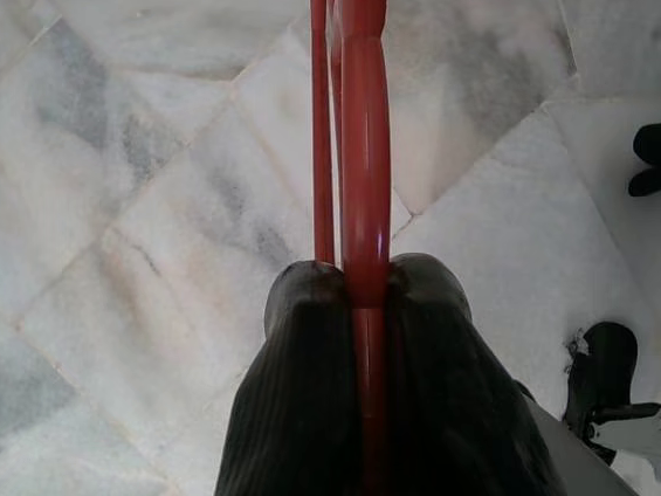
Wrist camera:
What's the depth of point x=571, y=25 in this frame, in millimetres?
about 621 mm
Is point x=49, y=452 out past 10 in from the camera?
yes
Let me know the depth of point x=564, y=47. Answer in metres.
about 0.621 m
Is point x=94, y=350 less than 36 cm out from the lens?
no
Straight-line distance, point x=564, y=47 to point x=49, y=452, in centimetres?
about 89.6 cm
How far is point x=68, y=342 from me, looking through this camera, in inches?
about 25.6 in
